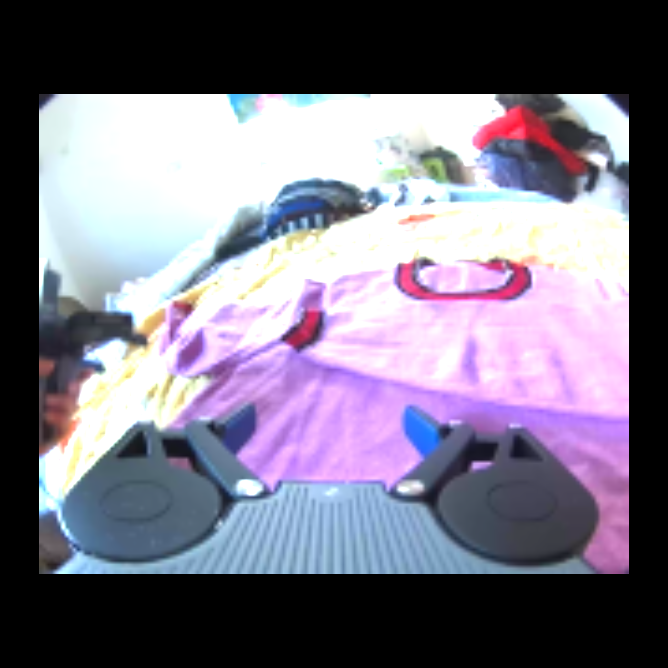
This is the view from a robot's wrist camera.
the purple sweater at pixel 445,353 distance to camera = 21 centimetres
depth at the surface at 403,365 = 22 centimetres
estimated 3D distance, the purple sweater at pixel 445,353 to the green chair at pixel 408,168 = 203 centimetres
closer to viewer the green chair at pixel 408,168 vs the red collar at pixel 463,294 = The red collar
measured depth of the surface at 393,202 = 76 centimetres
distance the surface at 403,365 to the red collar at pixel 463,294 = 12 centimetres
